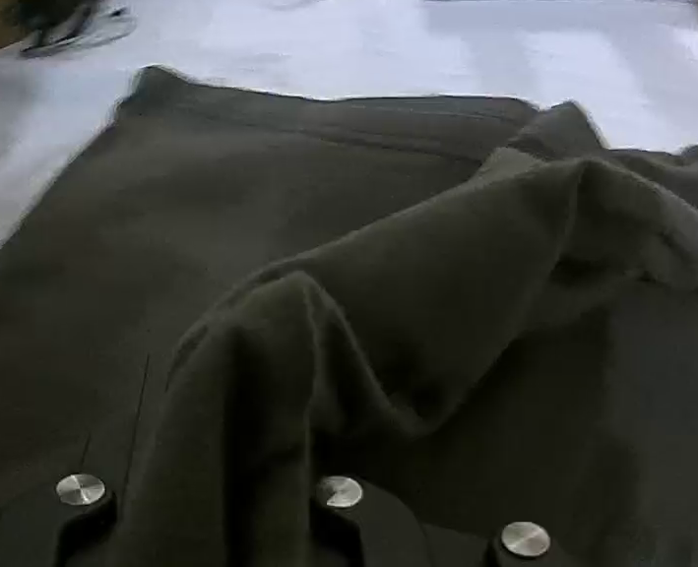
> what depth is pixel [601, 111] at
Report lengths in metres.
Estimated at 0.240 metres.
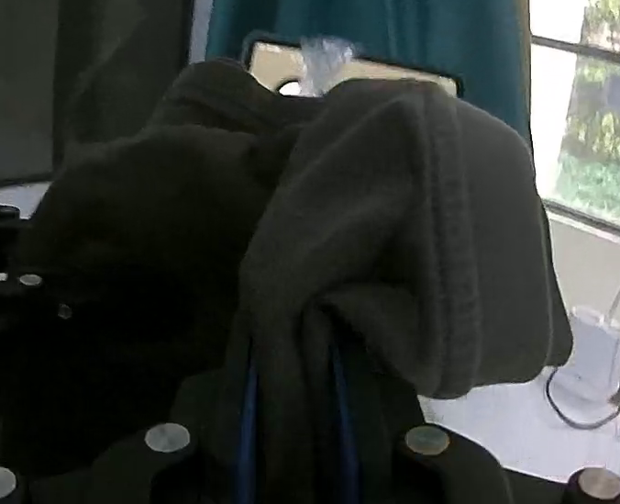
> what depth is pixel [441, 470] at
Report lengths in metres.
Estimated at 0.073 metres.
